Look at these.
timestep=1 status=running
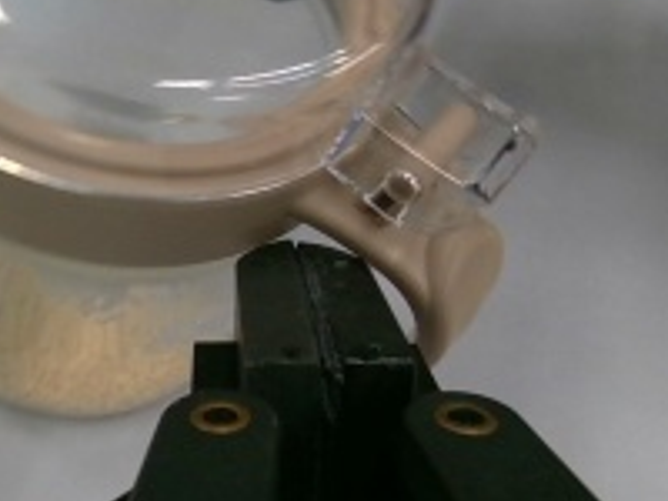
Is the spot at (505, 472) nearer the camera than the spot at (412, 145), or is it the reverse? spot at (505, 472)
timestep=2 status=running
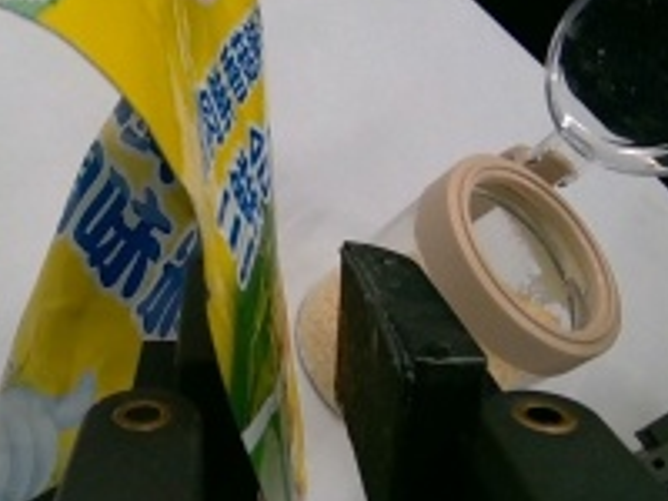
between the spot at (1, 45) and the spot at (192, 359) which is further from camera spot at (1, 45)
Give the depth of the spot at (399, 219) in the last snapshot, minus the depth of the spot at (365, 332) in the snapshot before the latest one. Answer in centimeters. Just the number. 18.1
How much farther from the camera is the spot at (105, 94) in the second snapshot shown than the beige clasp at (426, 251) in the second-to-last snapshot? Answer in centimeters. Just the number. 20.0
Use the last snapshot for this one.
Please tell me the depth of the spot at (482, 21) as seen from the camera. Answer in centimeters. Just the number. 56.0
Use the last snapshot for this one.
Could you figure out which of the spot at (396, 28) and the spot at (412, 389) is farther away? spot at (396, 28)
